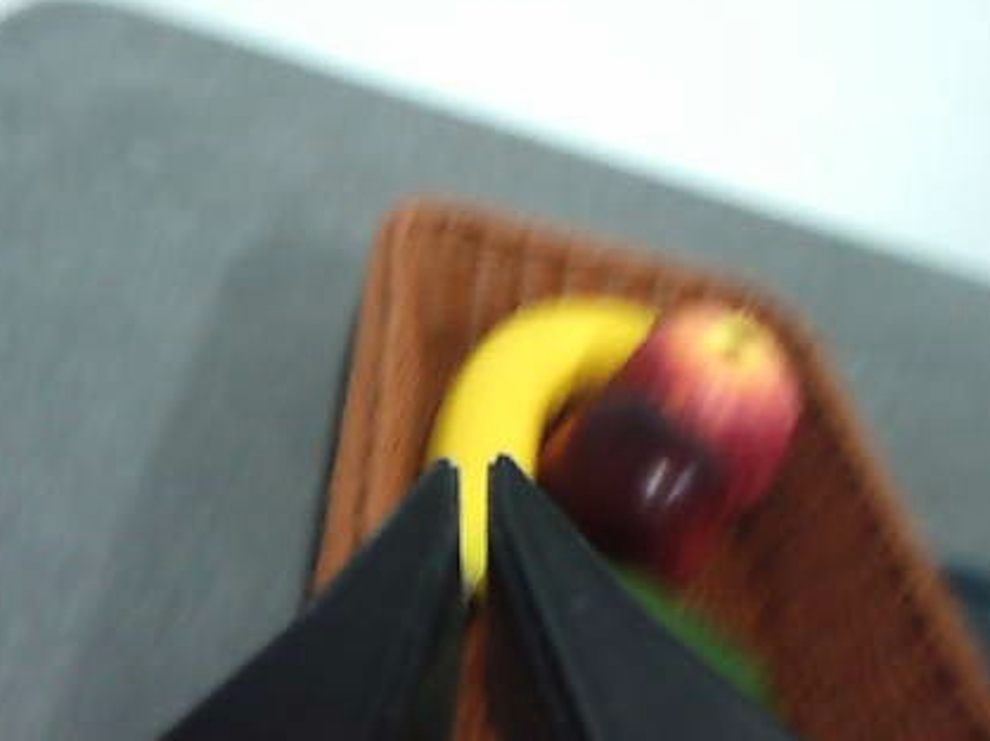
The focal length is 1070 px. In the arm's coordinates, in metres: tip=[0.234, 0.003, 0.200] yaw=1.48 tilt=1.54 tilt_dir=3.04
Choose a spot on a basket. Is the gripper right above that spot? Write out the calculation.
Basket: at (389, 375)
Going straight down, the gripper lands: below the image
Error right in the image: about 0.000 m
Error up in the image: about 0.199 m
Image right, in the arm's axes = (cos(yaw), sin(yaw)) = (cos(1.48), sin(1.48)) = (0.091, 0.996)
Image up, in the arm's axes = (-sin(yaw), cos(yaw)) = (-0.996, 0.091)
Move = error right * image right + error up * image up = 0.000 * (0.091, 0.996) + 0.199 * (-0.996, 0.091) = (-0.198, 0.018) m
Goal = tip + move = (0.234, 0.003) + (-0.198, 0.018) = (0.036, 0.021) m
Length of the move = sqrt((-0.198)^2 + 0.018^2) = 0.199 m
Lined up (within 0.02 m)? 0.199 >= 0.02, so no
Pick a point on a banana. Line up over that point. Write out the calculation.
Banana: at (517, 384)
Going straight down, the gripper lands: below the image
Error right in the image: about 0.047 m
Error up in the image: about 0.232 m
Image right, in the arm's axes = (cos(yaw), sin(yaw)) = (cos(1.48), sin(1.48)) = (0.091, 0.996)
Image up, in the arm's axes = (-sin(yaw), cos(yaw)) = (-0.996, 0.091)
Move = error right * image right + error up * image up = 0.047 * (0.091, 0.996) + 0.232 * (-0.996, 0.091) = (-0.227, 0.068) m
Goal = tip + move = (0.234, 0.003) + (-0.227, 0.068) = (0.007, 0.071) m
Length of the move = sqrt((-0.227)^2 + 0.068^2) = 0.237 m
Lined up before the move (within 0.02 m)? 0.237 >= 0.02, so no
